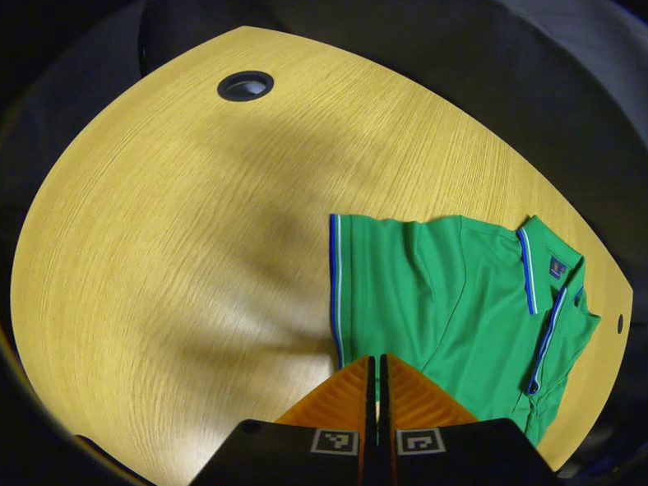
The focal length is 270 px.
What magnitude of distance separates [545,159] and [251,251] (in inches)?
15.13

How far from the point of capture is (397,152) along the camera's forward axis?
8.74 inches

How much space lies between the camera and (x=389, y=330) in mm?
175

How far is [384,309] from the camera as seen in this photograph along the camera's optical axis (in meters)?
0.18

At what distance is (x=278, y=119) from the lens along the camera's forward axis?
205 millimetres

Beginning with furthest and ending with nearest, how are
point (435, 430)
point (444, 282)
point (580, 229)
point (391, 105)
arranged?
point (580, 229)
point (391, 105)
point (444, 282)
point (435, 430)

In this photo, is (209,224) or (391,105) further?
(391,105)

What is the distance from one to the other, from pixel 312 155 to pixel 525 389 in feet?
1.14

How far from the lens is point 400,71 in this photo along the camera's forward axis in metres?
0.25

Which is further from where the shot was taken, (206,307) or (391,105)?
(391,105)

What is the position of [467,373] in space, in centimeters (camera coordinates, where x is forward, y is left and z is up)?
(17.7, -11.8, -13.1)

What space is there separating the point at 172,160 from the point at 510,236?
1.071 ft

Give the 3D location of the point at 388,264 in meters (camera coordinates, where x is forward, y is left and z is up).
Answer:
(0.189, -0.047, -0.018)

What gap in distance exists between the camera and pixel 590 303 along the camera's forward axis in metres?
0.24

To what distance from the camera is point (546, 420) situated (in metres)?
0.17

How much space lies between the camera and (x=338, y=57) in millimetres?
244

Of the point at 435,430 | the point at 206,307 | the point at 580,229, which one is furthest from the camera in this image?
the point at 580,229

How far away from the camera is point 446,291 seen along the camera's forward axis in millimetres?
192

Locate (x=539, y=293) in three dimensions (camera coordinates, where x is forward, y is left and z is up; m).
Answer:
(0.208, -0.230, -0.063)

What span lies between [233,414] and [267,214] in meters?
0.16

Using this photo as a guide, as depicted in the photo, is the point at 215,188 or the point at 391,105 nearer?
the point at 215,188

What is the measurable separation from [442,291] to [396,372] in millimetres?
105

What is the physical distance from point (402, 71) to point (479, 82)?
0.317ft
